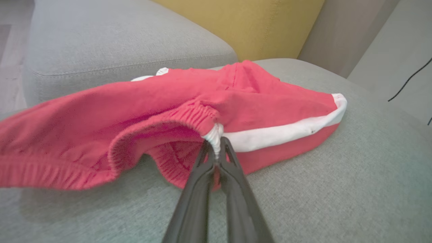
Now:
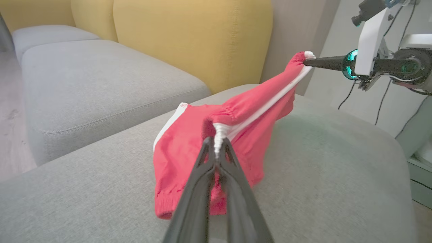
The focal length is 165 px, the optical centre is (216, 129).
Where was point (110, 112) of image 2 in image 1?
[119, 62]
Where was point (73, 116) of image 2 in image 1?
[72, 59]
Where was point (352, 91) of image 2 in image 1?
[401, 90]
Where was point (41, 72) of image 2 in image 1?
[50, 10]
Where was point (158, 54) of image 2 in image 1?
[183, 11]
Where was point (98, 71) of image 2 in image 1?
[112, 15]
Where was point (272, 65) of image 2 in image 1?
[315, 43]
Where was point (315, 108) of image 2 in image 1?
[373, 98]
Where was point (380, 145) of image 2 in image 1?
out of view
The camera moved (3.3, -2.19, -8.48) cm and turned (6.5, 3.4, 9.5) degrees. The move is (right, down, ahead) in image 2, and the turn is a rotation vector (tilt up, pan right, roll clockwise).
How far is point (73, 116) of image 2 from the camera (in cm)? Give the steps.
Match in image 1: (72, 59)
Lens distortion: too large to triangulate
Depth ≈ 38.6 cm
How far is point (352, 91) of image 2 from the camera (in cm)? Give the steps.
Match in image 1: (401, 90)
Lens distortion: too large to triangulate
Depth ≈ 83.9 cm
